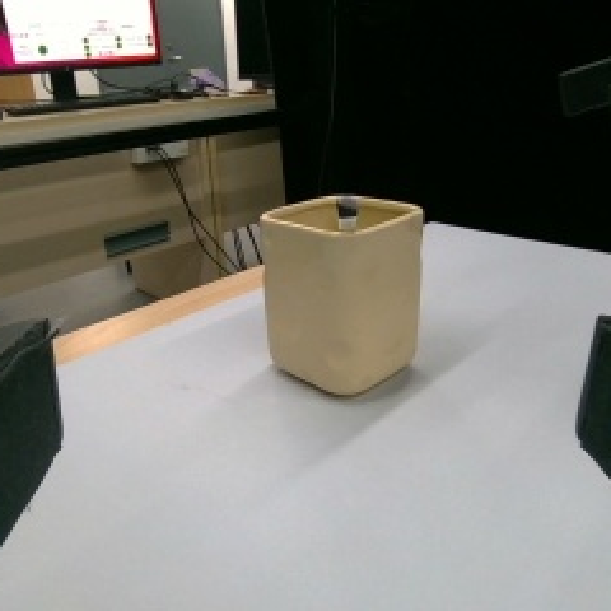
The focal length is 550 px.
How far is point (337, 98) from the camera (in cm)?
141.1
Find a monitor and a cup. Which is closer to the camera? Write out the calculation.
Monitor: at (16, 36), depth ≈ 154.2 cm
Cup: at (342, 268), depth ≈ 30.6 cm
Depths: 30.6 < 154.2
Closer to the camera: cup
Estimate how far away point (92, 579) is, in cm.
23.2
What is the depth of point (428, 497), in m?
0.264
